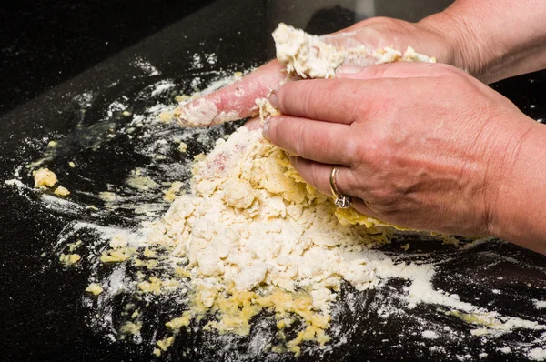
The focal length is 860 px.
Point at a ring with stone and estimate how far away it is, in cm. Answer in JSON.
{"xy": [336, 191], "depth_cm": 48.3}
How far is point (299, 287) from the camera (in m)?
0.50
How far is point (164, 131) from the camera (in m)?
0.62
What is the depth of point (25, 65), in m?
0.69
